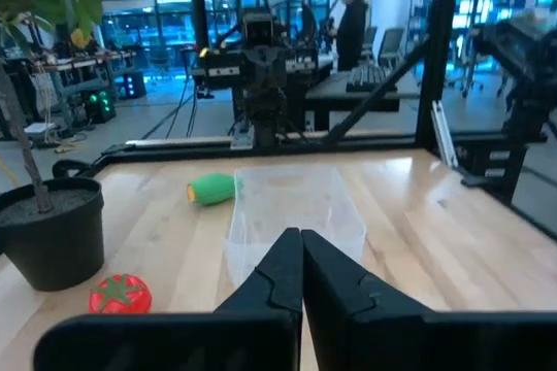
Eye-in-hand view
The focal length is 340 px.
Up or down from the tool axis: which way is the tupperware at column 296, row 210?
Down.
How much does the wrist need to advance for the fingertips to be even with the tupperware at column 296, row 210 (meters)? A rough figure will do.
0.36m.
